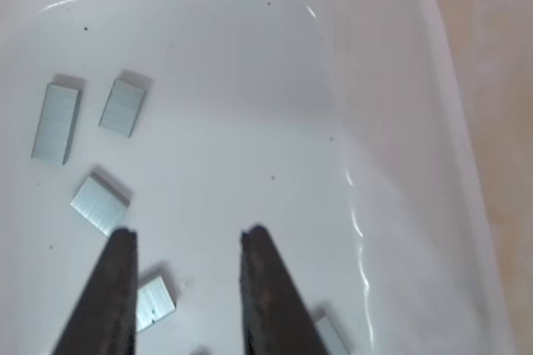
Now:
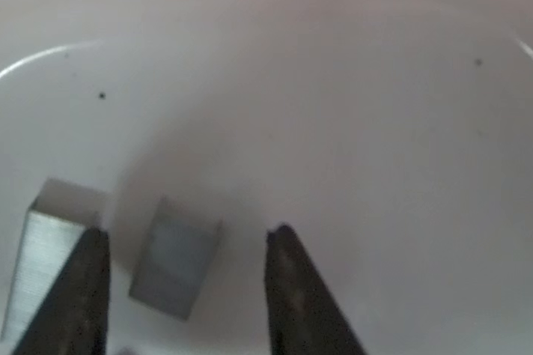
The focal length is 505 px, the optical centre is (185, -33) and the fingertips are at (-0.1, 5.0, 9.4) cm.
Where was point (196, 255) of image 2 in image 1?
[133, 102]
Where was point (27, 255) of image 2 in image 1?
[47, 108]
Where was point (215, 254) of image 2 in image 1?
[143, 104]
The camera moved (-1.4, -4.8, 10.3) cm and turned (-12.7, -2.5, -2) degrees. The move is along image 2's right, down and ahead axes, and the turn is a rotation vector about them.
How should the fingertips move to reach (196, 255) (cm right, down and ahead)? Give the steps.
Match in image 1: (133, 102)
Lens distortion: small
Without the rotation = (133, 102) rotated by (12.7, 2.5, 2) degrees = (154, -15)
Parallax in y = -15 − 255 = -270 px
Pixels from centre = -15 − (-33) = 18 px
Depth = (focal length × move down − pixels from centre × move ahead) ÷ parallax = (505 × (-4.8) − 18 × 10.3) ÷ (-270) = (-2424 − 185.4) ÷ (-270) = -2609.4 ÷ (-270) = 9.7 cm
Right of the camera ≈ 0.2 cm
Down from the camera ≈ 5.1 cm
From the fingertips = (right, down, depth) − fingertips = (0.2, 5.1, 9.7) − (-0.1, 5.0, 9.4) = (0.3, 0.1, 0.3) cm
Would closing now pinch that exact spot? yes
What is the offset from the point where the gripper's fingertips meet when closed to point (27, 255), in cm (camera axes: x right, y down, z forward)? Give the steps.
Match in image 1: (47, 108)
Lens distortion: small
Without the rotation = (47, 108) rotated by (12.7, 2.5, 2) degrees = (72, -13)
Parallax in y = -13 − 255 = -268 px
Pixels from centre = -13 − (-33) = 20 px
Depth = (focal length × move down − pixels from centre × move ahead) ÷ parallax = (505 × (-4.8) − 20 × 10.3) ÷ (-268) = (-2424 − 206) ÷ (-268) = -2630 ÷ (-268) = 9.8 cm
Right of the camera ≈ -3.1 cm
Down from the camera ≈ 5.2 cm
From the fingertips = (right, down, depth) − fingertips = (-3.1, 5.2, 9.8) − (-0.1, 5.0, 9.4) = (-3.0, 0.2, 0.4) cm
Would closing now pinch that exact spot? maybe
